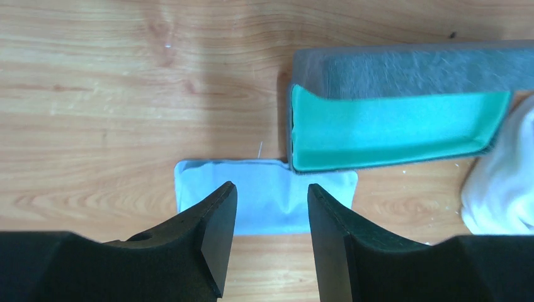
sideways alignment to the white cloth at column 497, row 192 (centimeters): right 17.4
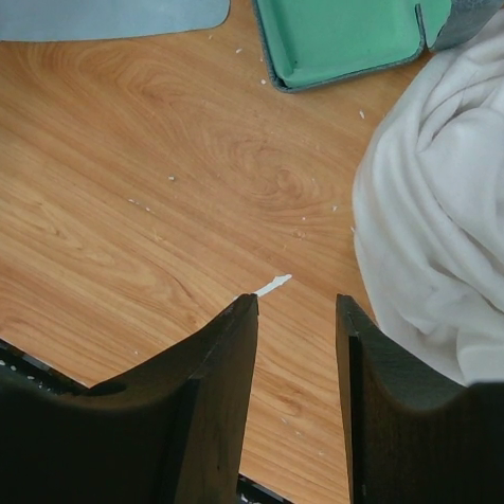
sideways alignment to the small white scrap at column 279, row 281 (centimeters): left 1.2
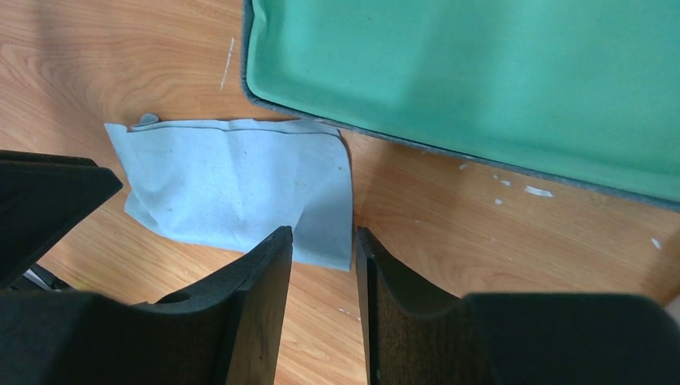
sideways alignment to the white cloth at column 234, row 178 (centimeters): left 4.3
